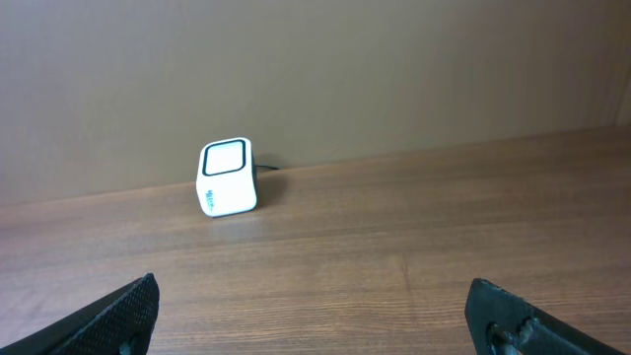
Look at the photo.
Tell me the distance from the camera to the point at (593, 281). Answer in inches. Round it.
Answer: approx. 12 inches
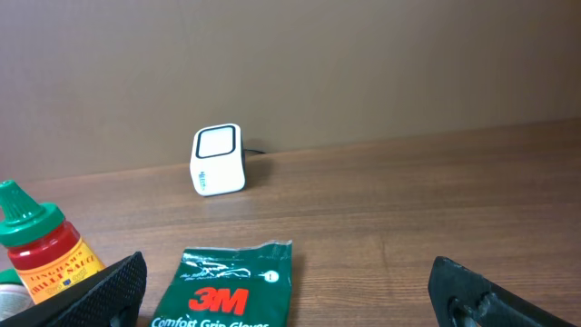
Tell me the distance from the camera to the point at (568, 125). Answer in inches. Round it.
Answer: approx. 21 inches
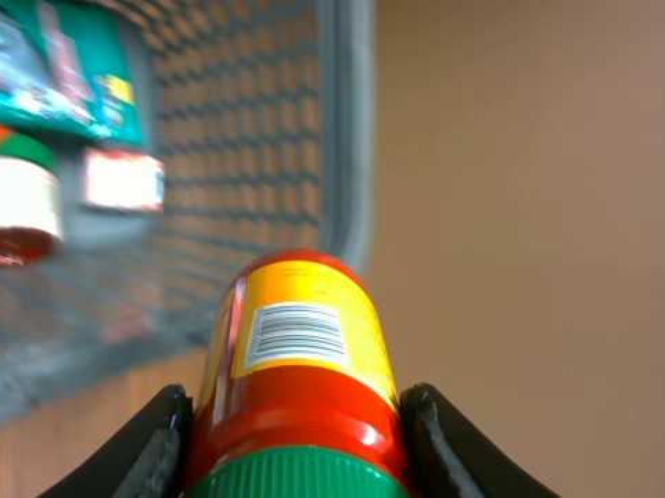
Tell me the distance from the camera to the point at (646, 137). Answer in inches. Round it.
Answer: approx. 18 inches
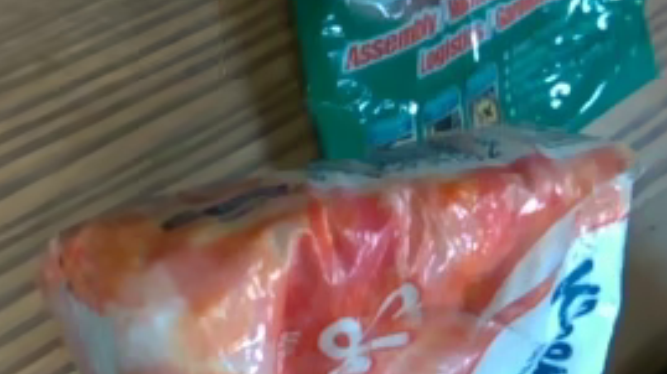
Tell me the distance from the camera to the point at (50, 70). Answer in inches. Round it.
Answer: approx. 8 inches
